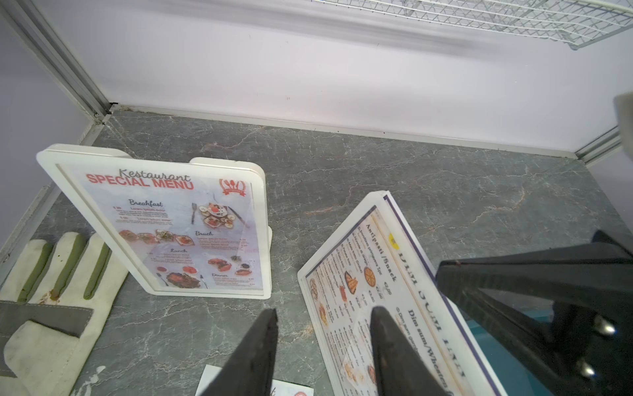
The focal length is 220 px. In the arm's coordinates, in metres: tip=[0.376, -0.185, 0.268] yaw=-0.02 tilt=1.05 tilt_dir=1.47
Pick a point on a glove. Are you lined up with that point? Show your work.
Glove: at (60, 289)
Where the gripper would land, going straight down: (292, 339)
Offset right in the picture ~ -0.312 m
Offset up in the picture ~ 0.052 m
Picture right, in the arm's axes = (cos(yaw), sin(yaw)) = (cos(-0.02), sin(-0.02)) = (1.000, -0.020)
Picture up, in the arm's axes = (-sin(yaw), cos(yaw)) = (0.020, 1.000)
Move = offset right * picture right + offset up * picture up = -0.312 * (1.000, -0.020) + 0.052 * (0.020, 1.000) = (-0.311, 0.058) m
Goal = tip + move = (0.376, -0.185) + (-0.311, 0.058) = (0.065, -0.127) m
Distance to move = sqrt((-0.311)**2 + 0.058**2) = 0.316 m
Lined up (within 0.02 m)? 0.316 >= 0.02, so no
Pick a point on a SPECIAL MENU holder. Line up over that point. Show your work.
SPECIAL MENU holder: at (179, 217)
Where the gripper would land, going straight down: (292, 339)
Offset right in the picture ~ -0.119 m
Offset up in the picture ~ 0.088 m
Picture right, in the arm's axes = (cos(yaw), sin(yaw)) = (cos(-0.02), sin(-0.02)) = (1.000, -0.020)
Picture up, in the arm's axes = (-sin(yaw), cos(yaw)) = (0.020, 1.000)
Move = offset right * picture right + offset up * picture up = -0.119 * (1.000, -0.020) + 0.088 * (0.020, 1.000) = (-0.117, 0.090) m
Goal = tip + move = (0.376, -0.185) + (-0.117, 0.090) = (0.259, -0.095) m
Distance to move = sqrt((-0.117)**2 + 0.090**2) = 0.148 m
Lined up before moving (within 0.02 m)? 0.148 >= 0.02, so no
